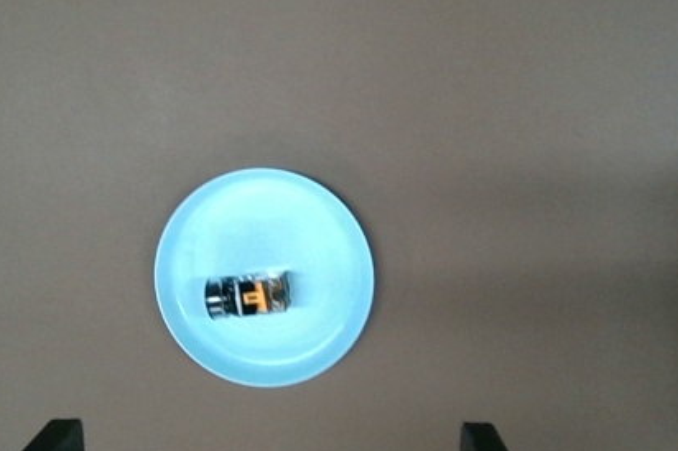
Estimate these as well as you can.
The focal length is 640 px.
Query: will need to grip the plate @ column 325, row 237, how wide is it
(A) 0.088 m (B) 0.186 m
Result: B
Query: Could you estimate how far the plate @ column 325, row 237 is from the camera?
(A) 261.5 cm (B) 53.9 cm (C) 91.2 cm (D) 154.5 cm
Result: B
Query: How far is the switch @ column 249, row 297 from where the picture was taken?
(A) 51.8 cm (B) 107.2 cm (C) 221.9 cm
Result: A
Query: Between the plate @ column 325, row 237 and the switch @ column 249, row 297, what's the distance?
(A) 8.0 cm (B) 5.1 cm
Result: A
